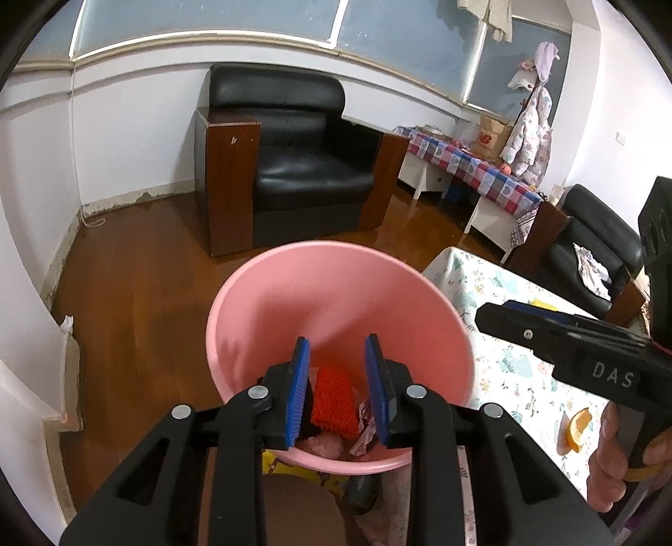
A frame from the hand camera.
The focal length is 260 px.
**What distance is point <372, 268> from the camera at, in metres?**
0.287 meters.

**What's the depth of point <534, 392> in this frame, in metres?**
0.218 meters.

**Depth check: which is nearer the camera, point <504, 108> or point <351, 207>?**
Point <351, 207>.

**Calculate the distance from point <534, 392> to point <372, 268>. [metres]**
0.254 meters.

